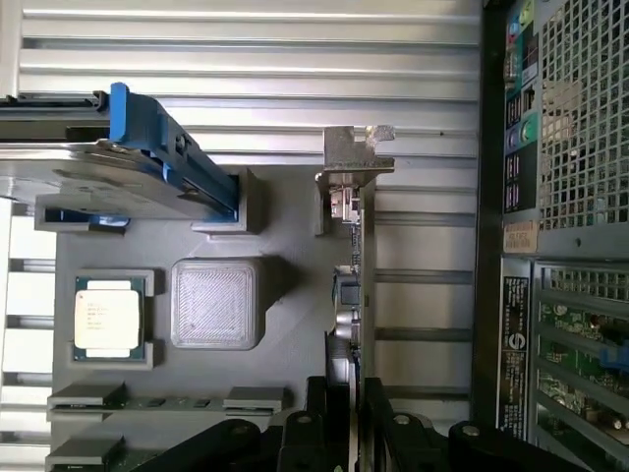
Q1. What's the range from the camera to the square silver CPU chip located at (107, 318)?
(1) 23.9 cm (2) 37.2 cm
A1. 1

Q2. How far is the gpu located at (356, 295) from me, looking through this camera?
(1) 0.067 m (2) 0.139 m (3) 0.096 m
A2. 2

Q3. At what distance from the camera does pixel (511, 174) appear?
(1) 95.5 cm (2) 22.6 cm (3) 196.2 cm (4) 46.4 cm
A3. 2

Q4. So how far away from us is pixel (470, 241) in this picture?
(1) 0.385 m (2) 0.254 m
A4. 2

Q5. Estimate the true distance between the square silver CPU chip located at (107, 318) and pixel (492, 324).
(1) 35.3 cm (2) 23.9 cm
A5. 2

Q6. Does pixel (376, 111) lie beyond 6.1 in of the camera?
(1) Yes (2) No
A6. 1

